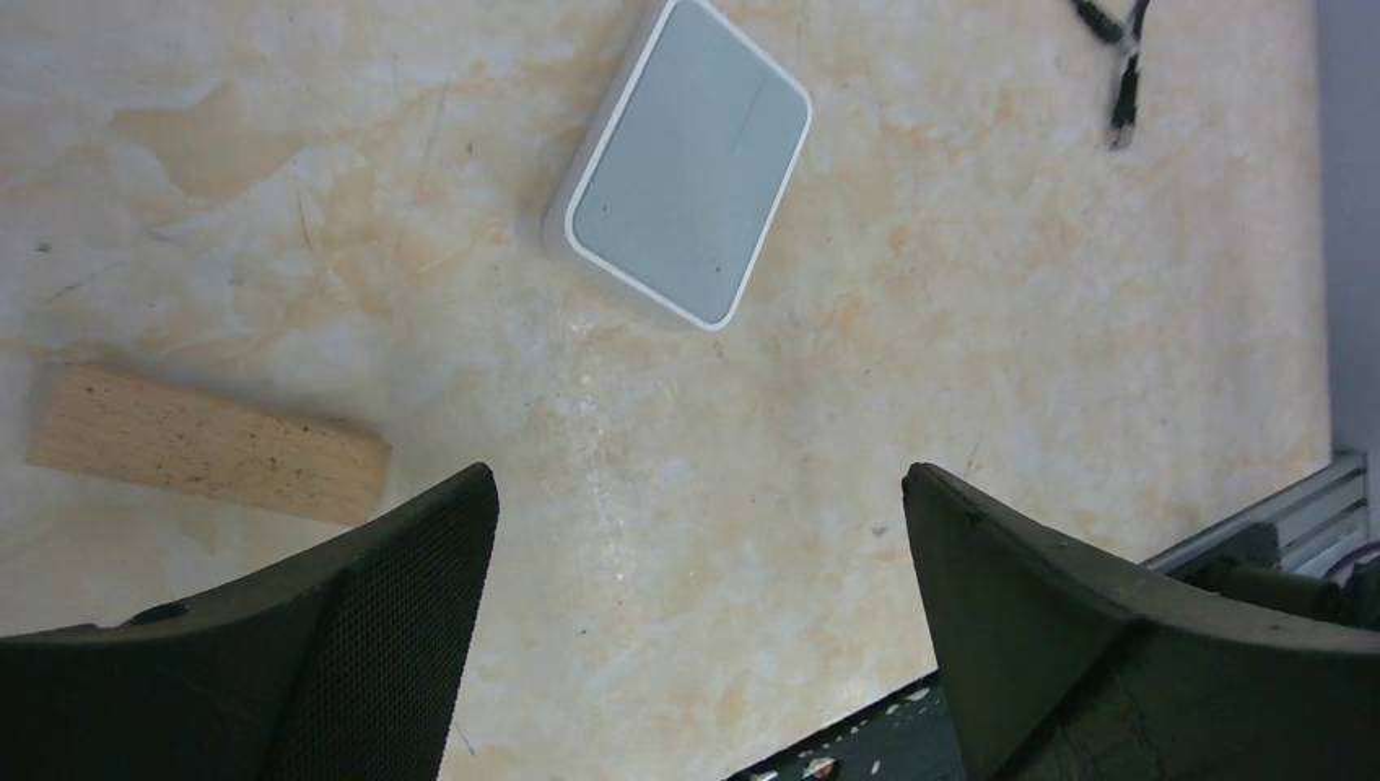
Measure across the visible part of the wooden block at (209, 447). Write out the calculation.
Actual size ≈ 2.4 cm
Edges: (200, 495), (219, 399)
Size in the image = √((219 − 200)² + (495 − 399)²) = 98 px
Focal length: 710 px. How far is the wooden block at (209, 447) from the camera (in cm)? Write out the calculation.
Distance = focal length × actual size ÷ size in the image = 710 × 2.4 ÷ 98 = 17.4 cm
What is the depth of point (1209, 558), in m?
0.47
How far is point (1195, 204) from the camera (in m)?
0.47
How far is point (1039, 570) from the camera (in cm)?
9.1
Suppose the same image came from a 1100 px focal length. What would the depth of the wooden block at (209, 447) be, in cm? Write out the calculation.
Distance = focal length × actual size ÷ size in the image = 1100 × 2.4 ÷ 98 = 26.9 cm
